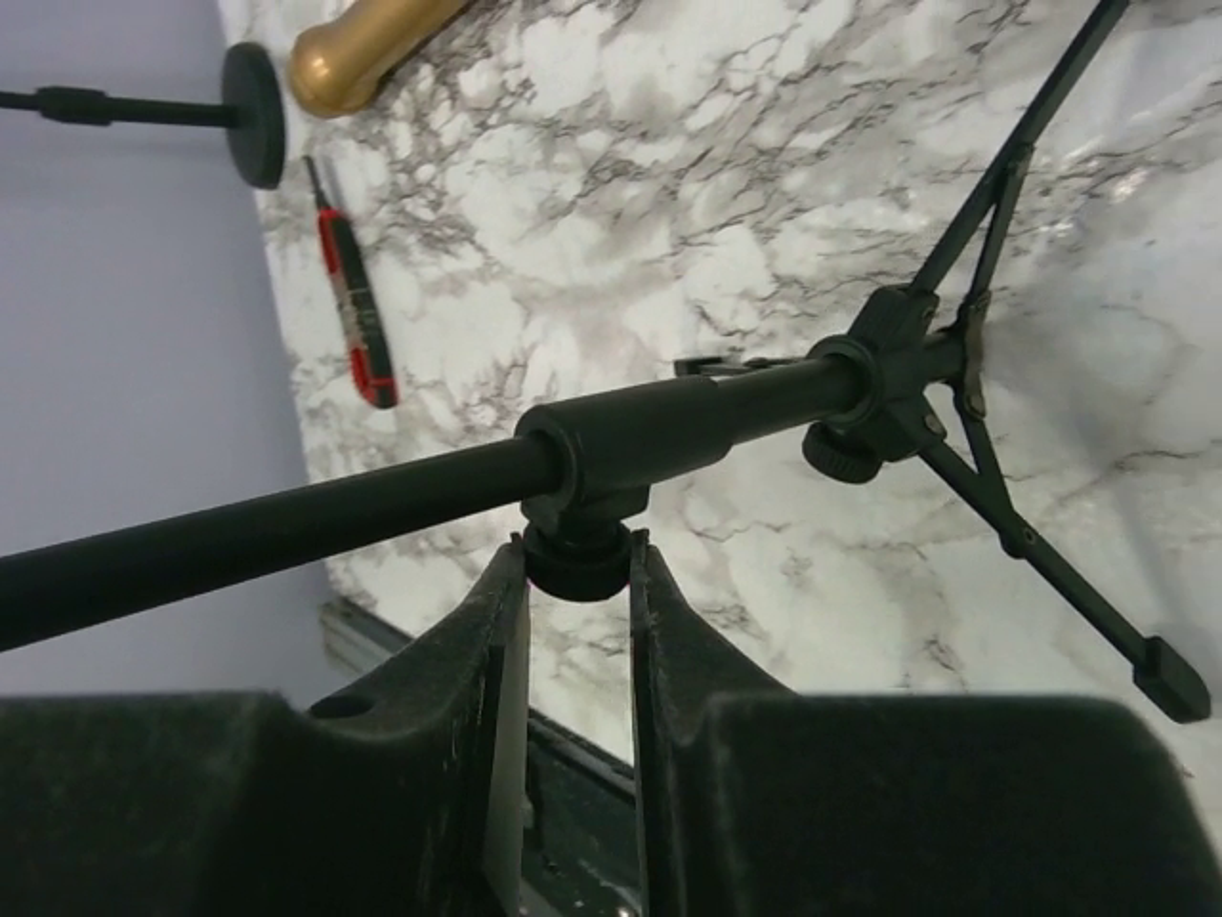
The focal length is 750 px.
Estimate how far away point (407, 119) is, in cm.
43.9
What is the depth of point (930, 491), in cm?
24.5
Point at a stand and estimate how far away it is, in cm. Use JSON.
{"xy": [249, 113], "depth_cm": 58.7}
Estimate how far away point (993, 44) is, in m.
0.202
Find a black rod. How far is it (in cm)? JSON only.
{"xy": [104, 577], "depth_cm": 8.9}
